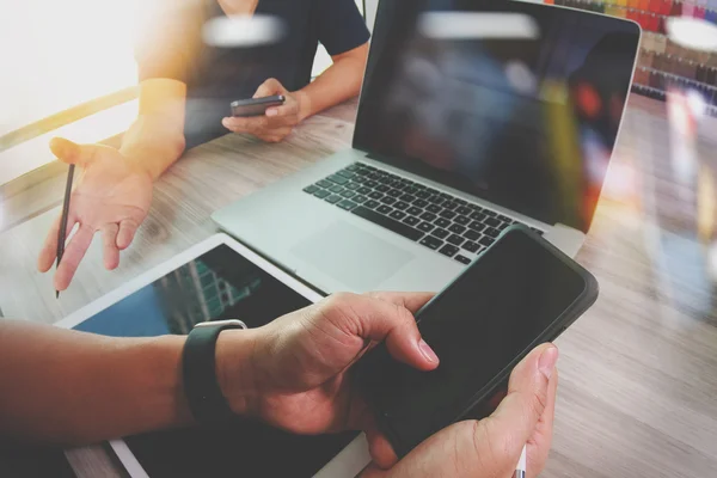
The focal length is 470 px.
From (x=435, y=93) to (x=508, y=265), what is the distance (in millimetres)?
364

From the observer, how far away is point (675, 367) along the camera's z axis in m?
0.46

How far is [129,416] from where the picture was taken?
438 millimetres

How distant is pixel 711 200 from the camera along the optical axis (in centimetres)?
67

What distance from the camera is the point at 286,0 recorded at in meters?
1.12

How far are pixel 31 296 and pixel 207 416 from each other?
316 mm

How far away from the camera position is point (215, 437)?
432 mm

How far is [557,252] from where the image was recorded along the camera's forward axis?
422 mm

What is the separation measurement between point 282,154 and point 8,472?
0.58m

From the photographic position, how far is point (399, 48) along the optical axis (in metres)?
0.73

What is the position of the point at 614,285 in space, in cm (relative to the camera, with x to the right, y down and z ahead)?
(30, 5, 55)

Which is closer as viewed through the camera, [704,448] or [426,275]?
[704,448]

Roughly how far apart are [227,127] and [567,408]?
2.33 ft

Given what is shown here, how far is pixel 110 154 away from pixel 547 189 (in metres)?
0.69

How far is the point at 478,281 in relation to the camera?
1.47 ft

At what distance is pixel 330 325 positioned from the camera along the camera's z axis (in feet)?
1.38

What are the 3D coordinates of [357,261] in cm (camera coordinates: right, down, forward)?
(0, 3, 59)

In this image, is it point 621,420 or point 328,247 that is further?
point 328,247

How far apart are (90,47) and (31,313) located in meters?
0.46

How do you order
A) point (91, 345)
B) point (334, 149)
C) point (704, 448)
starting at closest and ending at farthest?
point (704, 448) → point (91, 345) → point (334, 149)

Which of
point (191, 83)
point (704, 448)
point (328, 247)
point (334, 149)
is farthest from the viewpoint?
point (191, 83)

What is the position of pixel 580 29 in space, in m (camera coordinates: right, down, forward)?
(0.27, -0.25, 0.57)
